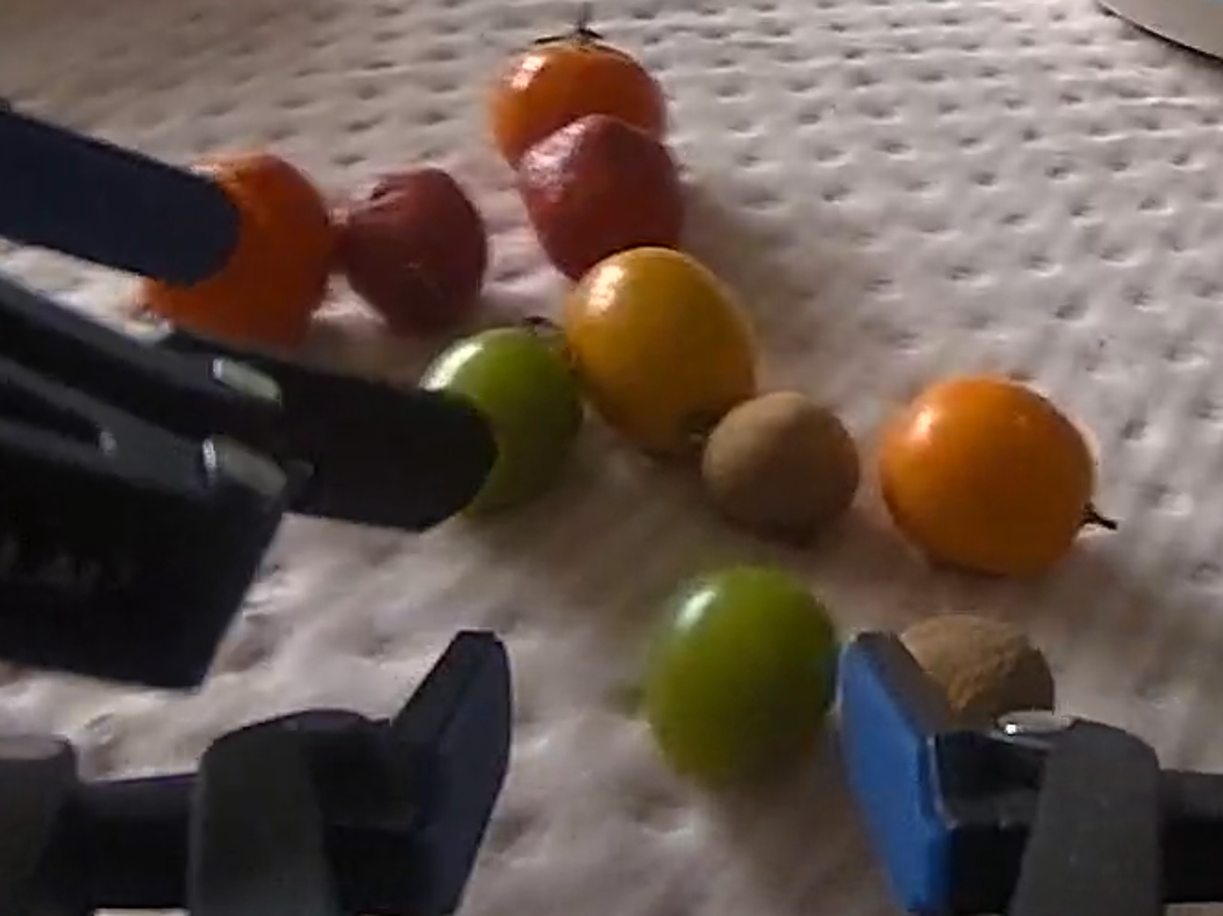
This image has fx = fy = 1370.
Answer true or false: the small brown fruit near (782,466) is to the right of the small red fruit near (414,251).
True
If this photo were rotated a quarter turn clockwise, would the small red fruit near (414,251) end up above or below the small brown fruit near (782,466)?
Above
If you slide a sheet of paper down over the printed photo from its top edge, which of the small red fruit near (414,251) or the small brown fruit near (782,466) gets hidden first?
The small red fruit
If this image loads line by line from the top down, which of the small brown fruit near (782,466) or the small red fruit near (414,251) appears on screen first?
The small red fruit
